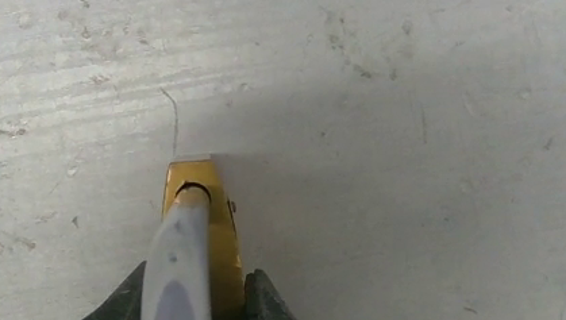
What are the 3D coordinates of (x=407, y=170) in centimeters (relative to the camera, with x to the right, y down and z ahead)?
(3.4, 0.3, 16.7)

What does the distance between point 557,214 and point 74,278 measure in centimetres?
13.8

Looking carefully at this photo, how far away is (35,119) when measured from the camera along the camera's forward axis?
0.153 m

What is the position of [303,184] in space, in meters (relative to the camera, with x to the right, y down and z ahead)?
(0.005, 0.007, 0.163)

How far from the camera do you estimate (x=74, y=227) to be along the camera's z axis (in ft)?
0.513

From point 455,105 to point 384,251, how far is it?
1.76 inches

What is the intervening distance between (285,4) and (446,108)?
0.171 feet

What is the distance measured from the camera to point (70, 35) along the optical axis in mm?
153

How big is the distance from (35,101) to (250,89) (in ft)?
0.190

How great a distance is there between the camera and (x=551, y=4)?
0.168 metres

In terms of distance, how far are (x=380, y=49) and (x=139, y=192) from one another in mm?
76

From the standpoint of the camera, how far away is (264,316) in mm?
103

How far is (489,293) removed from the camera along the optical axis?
17.2 centimetres

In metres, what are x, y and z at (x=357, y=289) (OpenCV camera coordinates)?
(0.021, 0.037, 0.167)

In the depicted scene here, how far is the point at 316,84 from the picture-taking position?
0.162 metres

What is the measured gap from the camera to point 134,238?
158 millimetres

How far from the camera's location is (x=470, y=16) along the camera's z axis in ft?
0.544
